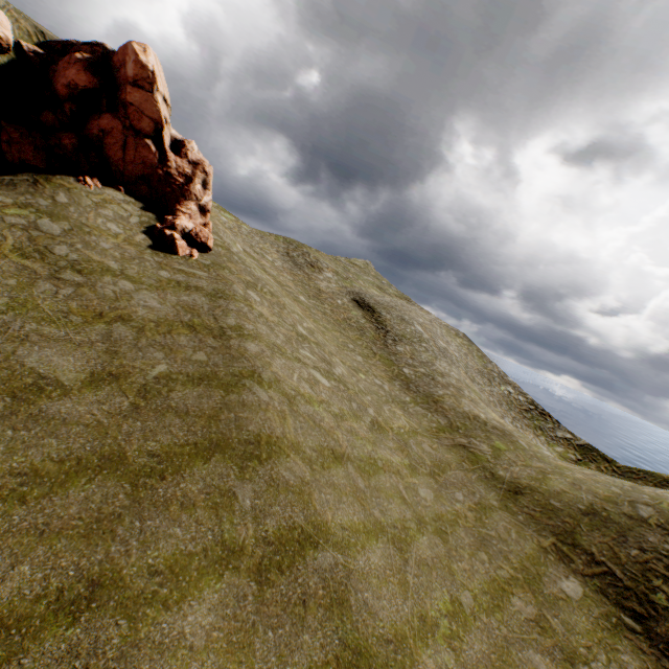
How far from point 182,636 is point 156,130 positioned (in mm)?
24385

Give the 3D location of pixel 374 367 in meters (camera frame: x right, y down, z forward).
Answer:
(3.50, 2.86, 29.08)

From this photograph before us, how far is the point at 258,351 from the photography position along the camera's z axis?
1619 centimetres

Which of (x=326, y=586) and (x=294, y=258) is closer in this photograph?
(x=326, y=586)

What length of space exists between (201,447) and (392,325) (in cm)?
2975

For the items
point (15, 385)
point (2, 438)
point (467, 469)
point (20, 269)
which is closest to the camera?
point (2, 438)

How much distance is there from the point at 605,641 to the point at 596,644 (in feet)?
1.72

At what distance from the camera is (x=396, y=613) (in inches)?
413

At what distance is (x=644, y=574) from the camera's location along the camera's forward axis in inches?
608

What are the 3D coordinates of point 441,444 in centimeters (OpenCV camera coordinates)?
(731, 752, 2281)

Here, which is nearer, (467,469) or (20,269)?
(20,269)

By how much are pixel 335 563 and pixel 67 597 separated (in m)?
6.79

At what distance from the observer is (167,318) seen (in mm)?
14906

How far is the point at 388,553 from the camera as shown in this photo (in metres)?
12.2

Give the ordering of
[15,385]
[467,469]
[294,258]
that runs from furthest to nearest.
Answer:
[294,258]
[467,469]
[15,385]

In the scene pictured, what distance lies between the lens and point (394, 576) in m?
11.5

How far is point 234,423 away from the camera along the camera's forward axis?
12.2 m

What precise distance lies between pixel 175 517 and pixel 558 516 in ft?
64.1

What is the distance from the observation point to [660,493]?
67.6 feet

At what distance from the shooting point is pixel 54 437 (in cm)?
939

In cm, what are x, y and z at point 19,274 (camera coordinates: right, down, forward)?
(-1203, -229, 1277)

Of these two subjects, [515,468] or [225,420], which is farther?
[515,468]

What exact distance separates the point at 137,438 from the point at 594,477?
88.6ft
